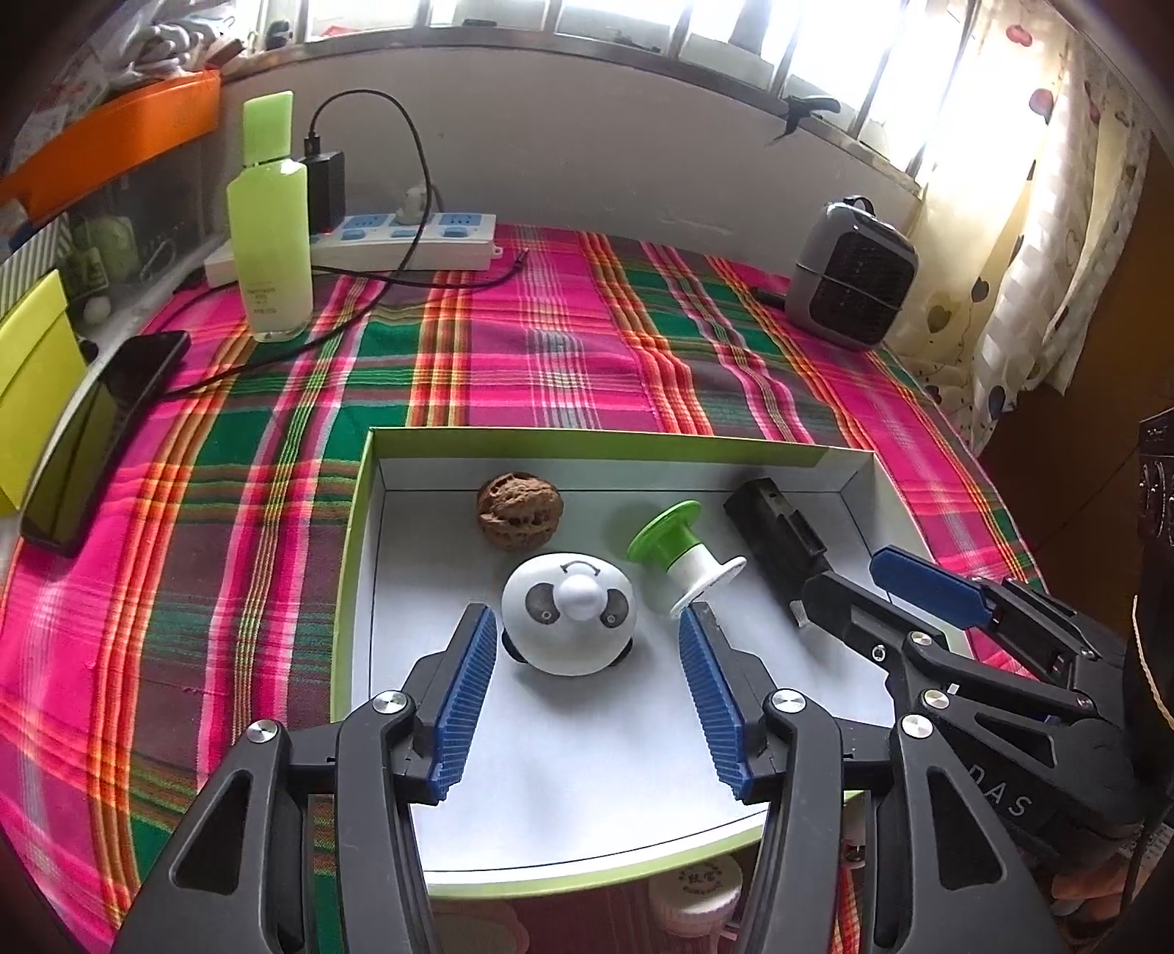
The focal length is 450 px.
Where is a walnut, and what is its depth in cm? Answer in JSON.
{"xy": [519, 511], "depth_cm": 15.1}
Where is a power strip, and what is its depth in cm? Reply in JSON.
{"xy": [403, 238], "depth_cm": 27.4}
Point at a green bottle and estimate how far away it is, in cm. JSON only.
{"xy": [268, 220], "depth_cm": 16.2}
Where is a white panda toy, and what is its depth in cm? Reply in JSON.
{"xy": [569, 624], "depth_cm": 13.7}
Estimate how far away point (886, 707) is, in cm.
15.4
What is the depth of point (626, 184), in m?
0.43
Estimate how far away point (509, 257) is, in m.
0.33
